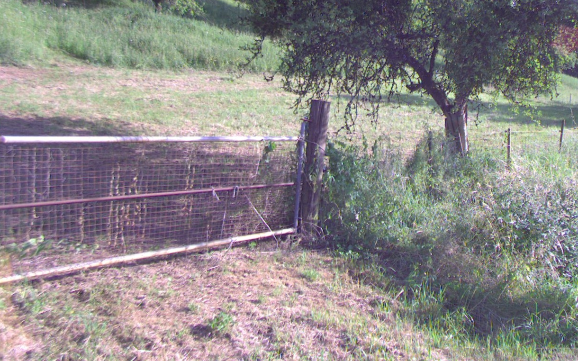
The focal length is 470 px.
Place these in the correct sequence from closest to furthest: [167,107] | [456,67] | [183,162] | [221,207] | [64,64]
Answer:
[221,207]
[456,67]
[183,162]
[167,107]
[64,64]

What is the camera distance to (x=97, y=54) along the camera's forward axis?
23.6 metres

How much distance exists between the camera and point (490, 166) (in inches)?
325

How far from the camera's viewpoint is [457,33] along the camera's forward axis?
6.67 meters

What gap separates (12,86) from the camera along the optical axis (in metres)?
15.1

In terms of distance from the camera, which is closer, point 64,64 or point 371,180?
point 371,180

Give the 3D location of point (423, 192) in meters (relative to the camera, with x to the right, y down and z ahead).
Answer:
(2.03, 0.18, 6.96)

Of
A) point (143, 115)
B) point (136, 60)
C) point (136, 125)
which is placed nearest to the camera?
point (136, 125)

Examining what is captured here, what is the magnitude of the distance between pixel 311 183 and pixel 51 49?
21.8 metres

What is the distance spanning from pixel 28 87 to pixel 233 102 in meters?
6.50

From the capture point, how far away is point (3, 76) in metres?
17.0

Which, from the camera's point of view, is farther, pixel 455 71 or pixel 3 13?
pixel 3 13

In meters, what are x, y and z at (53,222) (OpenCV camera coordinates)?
(-2.68, 0.44, 5.85)

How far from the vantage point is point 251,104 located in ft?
59.7

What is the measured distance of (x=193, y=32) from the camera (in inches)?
1133

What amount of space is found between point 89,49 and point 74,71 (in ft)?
12.3

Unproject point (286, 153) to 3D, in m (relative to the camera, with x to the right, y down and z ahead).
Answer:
(-0.01, -0.31, 5.66)

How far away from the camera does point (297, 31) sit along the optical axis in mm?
8931

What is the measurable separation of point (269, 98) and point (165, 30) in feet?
37.1

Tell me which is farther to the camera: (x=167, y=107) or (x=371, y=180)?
(x=167, y=107)

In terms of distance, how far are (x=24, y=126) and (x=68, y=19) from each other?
1693 centimetres

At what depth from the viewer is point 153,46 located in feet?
82.6

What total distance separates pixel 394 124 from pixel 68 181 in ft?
39.3
